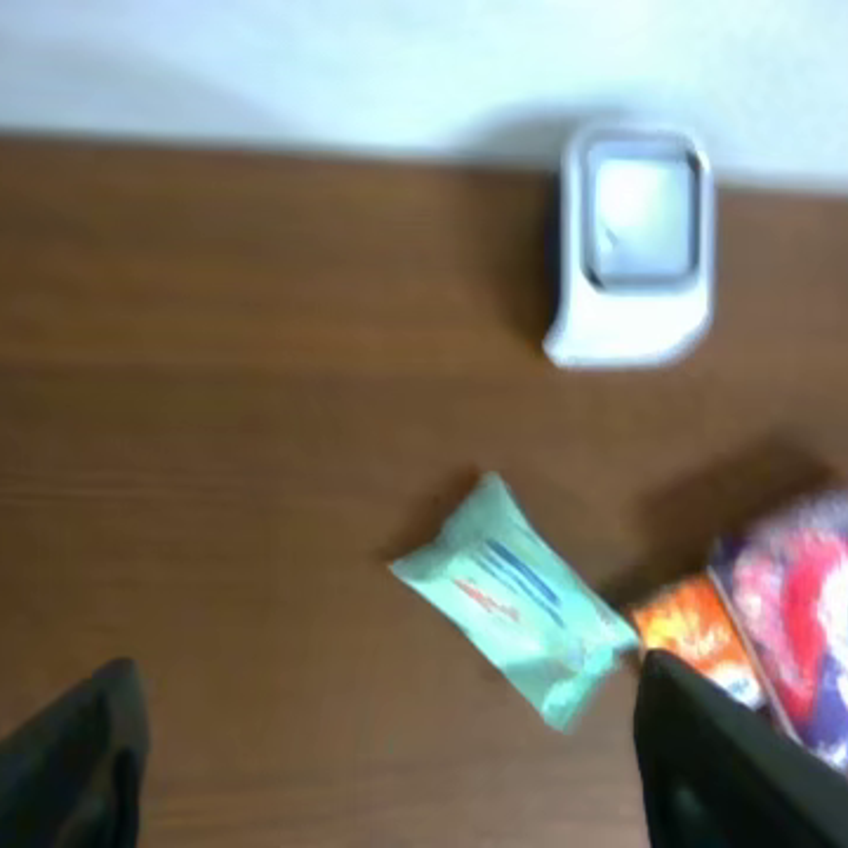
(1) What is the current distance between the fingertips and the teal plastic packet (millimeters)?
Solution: 324 millimetres
